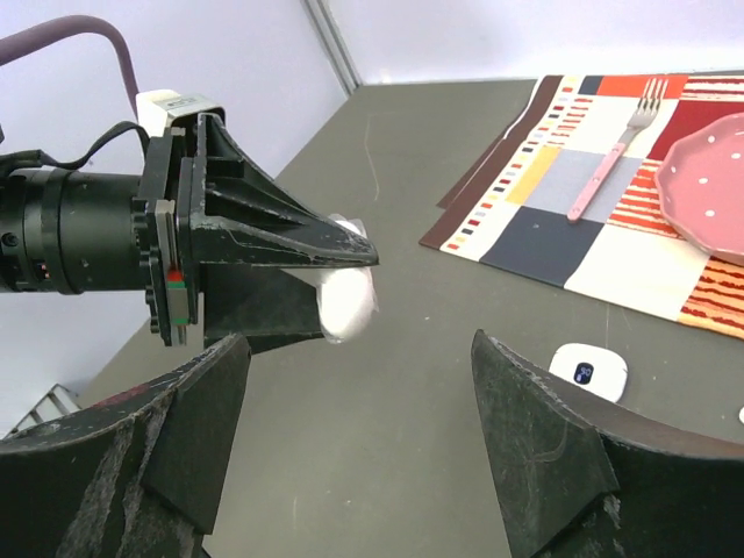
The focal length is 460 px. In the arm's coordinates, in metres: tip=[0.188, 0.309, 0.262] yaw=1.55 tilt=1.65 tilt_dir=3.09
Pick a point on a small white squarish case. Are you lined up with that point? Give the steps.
Small white squarish case: at (595, 369)
Spot straight below the gripper: (504, 545)
Gap right in the image ≈ 0.095 m
Gap up in the image ≈ 0.102 m
Image right, in the arm's axes = (cos(yaw), sin(yaw)) = (cos(1.55), sin(1.55)) = (0.021, 1.000)
Image up, in the arm's axes = (-sin(yaw), cos(yaw)) = (-1.000, 0.021)
Move = gap right * image right + gap up * image up = 0.095 * (0.021, 1.000) + 0.102 * (-1.000, 0.021) = (-0.100, 0.097) m
Goal = tip + move = (0.188, 0.309) + (-0.100, 0.097) = (0.088, 0.406) m
Distance to move = sqrt((-0.100)^2 + 0.097^2) = 0.139 m
Lined up (within 0.02 m)? 0.139 >= 0.02, so no
